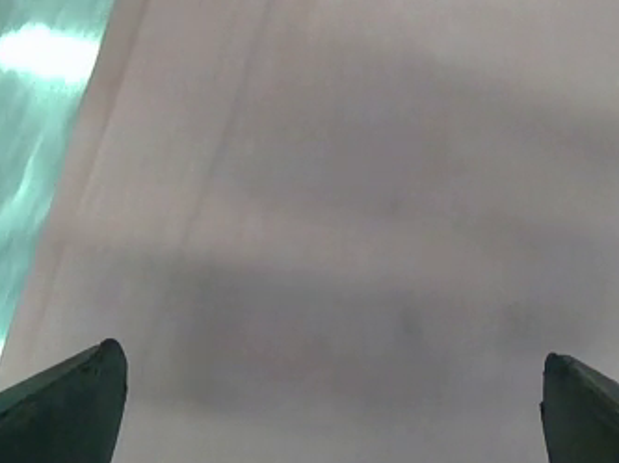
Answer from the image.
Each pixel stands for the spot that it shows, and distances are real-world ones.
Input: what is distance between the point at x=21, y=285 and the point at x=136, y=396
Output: 4.0 centimeters
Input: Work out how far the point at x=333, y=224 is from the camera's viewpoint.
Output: 18.9 centimeters
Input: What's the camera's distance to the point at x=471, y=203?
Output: 19.3 centimeters
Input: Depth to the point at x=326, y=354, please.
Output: 19.4 centimeters
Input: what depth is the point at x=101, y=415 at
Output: 13.8 centimeters
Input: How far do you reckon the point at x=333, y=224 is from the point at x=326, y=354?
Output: 3.5 centimeters
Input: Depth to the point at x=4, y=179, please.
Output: 17.7 centimeters
